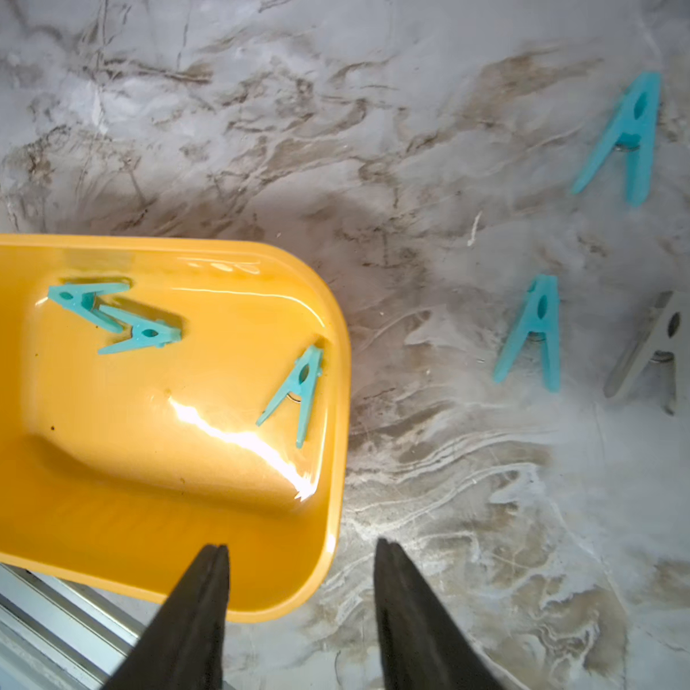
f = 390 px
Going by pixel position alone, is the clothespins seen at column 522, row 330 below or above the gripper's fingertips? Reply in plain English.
The clothespins seen at column 522, row 330 appears above the gripper's fingertips in the picture.
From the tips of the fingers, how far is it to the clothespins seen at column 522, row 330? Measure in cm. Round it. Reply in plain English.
Distance from the claw tips to the clothespins seen at column 522, row 330 is estimated at 16 cm.
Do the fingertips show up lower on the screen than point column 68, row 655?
No.
